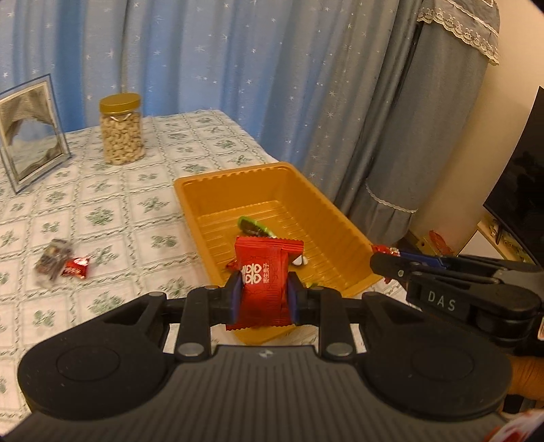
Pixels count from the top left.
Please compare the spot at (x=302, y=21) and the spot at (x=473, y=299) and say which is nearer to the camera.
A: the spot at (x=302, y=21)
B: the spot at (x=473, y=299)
B
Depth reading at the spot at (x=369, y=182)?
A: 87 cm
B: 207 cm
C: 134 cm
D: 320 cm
C
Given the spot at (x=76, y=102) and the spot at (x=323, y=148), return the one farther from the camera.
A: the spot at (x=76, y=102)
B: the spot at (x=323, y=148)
B
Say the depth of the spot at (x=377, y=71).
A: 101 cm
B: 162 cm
A
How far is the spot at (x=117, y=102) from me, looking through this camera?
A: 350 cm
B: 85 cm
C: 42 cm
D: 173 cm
C
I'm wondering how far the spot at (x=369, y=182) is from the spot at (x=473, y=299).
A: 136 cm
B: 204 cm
A
